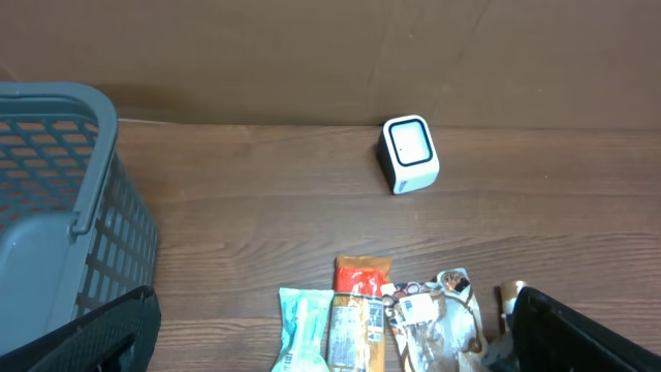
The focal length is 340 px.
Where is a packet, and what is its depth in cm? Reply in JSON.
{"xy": [432, 309], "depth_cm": 52.4}
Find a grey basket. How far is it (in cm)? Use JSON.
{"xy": [76, 222], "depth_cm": 29.8}
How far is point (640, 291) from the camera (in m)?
0.603
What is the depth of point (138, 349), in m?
0.086
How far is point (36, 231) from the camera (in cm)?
54.7
